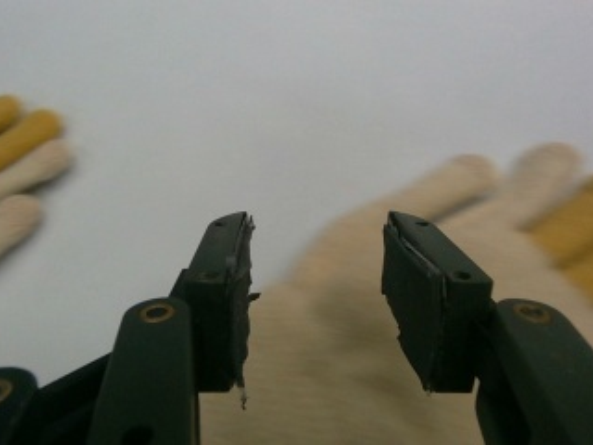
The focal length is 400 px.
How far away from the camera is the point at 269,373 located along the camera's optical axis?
112 millimetres

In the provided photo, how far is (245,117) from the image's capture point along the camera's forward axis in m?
0.211

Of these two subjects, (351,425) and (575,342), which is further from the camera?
(351,425)

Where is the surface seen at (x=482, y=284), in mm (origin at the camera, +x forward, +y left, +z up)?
(71, -32, -11)

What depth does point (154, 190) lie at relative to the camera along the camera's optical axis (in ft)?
0.626

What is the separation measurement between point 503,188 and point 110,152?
187 mm

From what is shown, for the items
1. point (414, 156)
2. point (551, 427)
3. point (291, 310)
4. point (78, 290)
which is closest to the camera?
point (551, 427)

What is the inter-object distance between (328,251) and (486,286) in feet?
0.305

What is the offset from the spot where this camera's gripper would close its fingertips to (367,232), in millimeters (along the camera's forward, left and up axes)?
(53, -24, 2)

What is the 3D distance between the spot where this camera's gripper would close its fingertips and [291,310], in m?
0.027

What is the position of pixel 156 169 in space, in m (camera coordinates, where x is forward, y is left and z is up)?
(0.196, 0.069, 0.026)

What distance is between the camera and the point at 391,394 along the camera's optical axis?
10.7 cm

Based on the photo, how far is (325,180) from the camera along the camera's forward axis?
0.192 m

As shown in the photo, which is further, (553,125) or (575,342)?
(553,125)

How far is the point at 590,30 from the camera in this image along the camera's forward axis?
23.5 cm

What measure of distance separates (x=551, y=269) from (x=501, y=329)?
107mm

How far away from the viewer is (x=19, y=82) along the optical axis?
0.225m

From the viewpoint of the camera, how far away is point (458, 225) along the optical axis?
0.538 feet

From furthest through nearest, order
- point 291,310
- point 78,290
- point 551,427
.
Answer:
1. point 78,290
2. point 291,310
3. point 551,427

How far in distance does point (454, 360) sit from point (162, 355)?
0.051 m

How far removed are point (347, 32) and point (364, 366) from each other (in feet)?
0.651

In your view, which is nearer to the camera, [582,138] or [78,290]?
[78,290]

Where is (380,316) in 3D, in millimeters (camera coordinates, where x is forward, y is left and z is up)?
(126, -26, -29)

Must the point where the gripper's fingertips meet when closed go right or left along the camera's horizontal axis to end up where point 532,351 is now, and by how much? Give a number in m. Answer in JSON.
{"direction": "right", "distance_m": 0.029}

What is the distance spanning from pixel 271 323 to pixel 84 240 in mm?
106

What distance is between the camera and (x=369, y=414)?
4.05 inches

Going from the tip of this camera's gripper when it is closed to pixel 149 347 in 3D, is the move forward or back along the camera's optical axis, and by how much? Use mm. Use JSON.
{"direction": "back", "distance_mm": 53}
